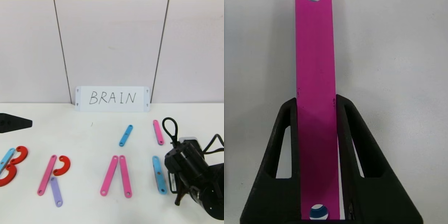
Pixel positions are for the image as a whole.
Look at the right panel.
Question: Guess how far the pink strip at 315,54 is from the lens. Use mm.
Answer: The distance between the lens and the pink strip at 315,54 is 127 mm.

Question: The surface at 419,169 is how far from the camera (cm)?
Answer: The camera sees the surface at 419,169 at a depth of 15.4 cm.

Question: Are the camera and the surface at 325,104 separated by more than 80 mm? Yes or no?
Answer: yes

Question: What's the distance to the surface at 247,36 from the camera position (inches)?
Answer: Seen from the camera, the surface at 247,36 lies at a depth of 5.0 in.

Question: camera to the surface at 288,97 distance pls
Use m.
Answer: The range from the camera to the surface at 288,97 is 0.132 m.

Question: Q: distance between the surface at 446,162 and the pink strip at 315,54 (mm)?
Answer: The 3D distance between the surface at 446,162 and the pink strip at 315,54 comes to 106 mm.

